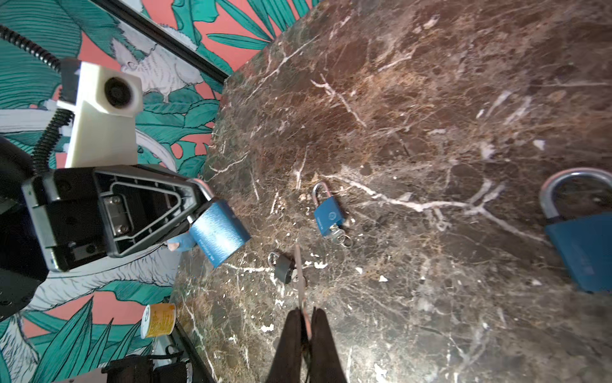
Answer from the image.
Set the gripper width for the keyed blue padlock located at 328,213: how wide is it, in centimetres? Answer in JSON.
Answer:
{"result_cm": 3.7}
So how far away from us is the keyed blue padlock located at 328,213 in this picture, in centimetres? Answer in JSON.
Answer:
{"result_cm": 27.5}
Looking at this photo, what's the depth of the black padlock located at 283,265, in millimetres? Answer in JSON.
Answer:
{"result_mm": 316}
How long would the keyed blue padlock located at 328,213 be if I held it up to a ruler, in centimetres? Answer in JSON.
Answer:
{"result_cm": 9.1}
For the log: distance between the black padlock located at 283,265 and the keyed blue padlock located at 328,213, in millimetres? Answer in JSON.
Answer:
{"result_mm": 104}
